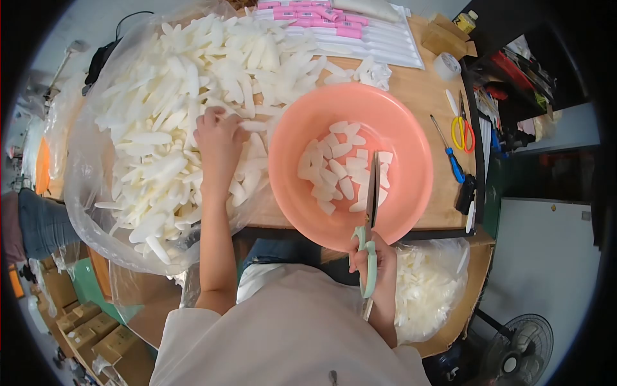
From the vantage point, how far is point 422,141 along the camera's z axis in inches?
12.86

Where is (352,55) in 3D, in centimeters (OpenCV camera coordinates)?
(11.9, -35.6, 38.5)

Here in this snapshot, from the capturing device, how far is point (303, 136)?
0.379m

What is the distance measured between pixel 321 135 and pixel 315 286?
31.4 centimetres

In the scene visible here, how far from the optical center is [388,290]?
242mm

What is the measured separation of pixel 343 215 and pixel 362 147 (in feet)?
0.504

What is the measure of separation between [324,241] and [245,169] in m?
0.201

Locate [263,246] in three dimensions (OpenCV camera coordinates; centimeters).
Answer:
(-11.0, 12.6, 51.4)

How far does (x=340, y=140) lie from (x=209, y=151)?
0.269 m

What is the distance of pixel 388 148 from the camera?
1.314 ft

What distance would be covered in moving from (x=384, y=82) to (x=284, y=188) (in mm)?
345

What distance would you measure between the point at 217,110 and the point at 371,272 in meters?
0.352

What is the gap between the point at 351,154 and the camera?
16.19 inches

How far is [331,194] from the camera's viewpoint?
398mm

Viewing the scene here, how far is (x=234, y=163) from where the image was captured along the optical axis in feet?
0.967

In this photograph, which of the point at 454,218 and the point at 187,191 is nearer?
the point at 187,191

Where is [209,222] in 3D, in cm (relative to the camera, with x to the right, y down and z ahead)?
(-15.3, 3.7, 29.2)

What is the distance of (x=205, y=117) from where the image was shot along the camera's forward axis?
27.5 centimetres

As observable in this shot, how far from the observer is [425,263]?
0.758 metres

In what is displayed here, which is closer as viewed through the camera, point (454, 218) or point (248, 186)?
point (248, 186)

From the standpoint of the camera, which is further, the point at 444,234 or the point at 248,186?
the point at 444,234
